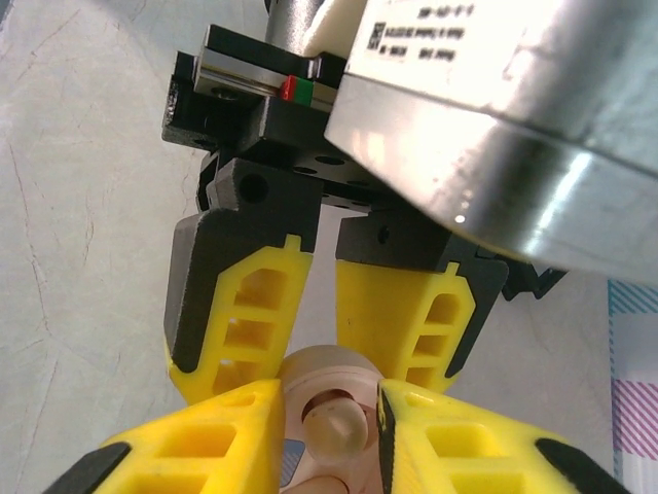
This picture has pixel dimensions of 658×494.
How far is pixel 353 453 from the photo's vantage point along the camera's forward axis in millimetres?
98

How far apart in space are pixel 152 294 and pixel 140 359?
0.048 metres

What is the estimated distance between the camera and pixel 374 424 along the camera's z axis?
105mm

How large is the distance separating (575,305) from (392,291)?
1.633 feet

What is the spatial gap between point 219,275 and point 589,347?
1.875 feet

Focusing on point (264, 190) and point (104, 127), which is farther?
point (104, 127)

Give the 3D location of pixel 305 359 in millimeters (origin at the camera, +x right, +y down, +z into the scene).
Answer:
(-5, 28, 103)

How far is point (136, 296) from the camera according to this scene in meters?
0.304

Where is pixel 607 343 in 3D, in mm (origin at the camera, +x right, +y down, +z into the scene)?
(372, 124, 526)

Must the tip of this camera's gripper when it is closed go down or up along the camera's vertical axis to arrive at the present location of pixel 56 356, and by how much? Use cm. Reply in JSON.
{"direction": "down", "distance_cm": 4.0}

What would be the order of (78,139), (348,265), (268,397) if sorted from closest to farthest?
(268,397)
(348,265)
(78,139)

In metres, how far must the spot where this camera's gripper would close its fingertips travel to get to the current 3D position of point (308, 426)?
0.011

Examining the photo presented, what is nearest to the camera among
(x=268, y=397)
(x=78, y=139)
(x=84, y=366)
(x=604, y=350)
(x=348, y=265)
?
(x=268, y=397)

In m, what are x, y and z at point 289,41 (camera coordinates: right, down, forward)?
(-0.008, -0.048, 0.094)

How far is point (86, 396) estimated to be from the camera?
280 millimetres

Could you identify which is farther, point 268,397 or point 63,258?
point 63,258

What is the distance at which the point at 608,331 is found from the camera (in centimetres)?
53.1

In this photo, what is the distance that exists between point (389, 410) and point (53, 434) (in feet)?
0.949

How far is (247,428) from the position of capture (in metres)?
0.068

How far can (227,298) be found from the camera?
0.085 meters

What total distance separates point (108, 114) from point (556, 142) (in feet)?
1.171

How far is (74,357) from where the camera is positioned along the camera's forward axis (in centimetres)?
28.1

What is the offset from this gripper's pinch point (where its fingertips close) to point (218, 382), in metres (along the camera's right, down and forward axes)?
(-0.026, -0.004, 0.001)

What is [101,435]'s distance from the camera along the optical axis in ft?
0.919

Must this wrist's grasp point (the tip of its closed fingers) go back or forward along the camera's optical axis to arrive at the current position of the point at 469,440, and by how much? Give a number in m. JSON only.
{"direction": "back", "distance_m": 0.022}

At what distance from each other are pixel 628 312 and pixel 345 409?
0.598 m

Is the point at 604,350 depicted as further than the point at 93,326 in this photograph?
Yes
